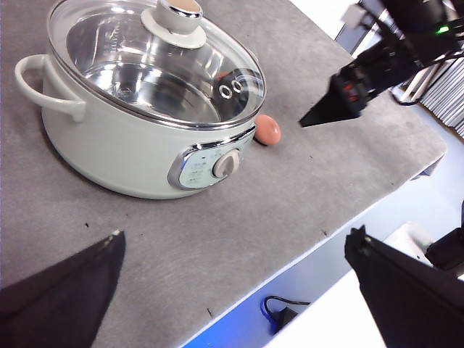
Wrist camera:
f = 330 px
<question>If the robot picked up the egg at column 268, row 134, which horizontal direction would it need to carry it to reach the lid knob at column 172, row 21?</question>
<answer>left</answer>
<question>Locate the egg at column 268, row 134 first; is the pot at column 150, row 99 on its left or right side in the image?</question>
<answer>left</answer>
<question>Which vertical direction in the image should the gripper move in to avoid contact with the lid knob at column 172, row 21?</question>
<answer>down</answer>
